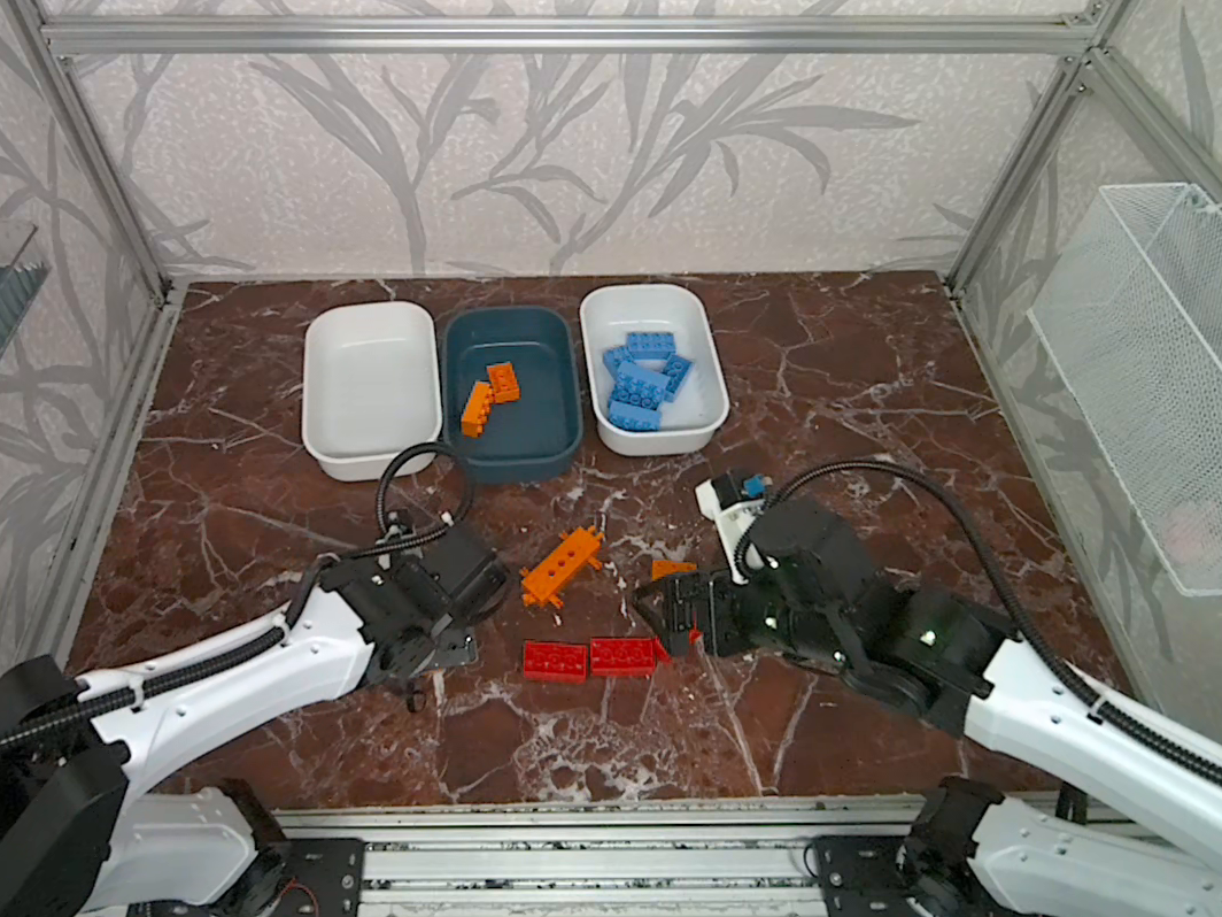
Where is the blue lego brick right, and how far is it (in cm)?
(621, 364), 108.1 cm
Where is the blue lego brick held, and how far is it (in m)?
(652, 346), 1.131 m
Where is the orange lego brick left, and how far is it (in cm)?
(477, 408), 105.1 cm
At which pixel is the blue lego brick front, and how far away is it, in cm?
(674, 367), 110.4 cm
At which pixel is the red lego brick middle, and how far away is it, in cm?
(617, 657), 87.0 cm
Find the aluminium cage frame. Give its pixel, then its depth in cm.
(52, 40), 94.7 cm
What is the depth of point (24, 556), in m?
0.96
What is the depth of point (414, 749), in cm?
82.5
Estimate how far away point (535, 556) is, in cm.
95.7
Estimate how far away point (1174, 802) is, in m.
0.45
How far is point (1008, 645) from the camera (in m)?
0.54
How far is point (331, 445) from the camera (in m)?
1.04
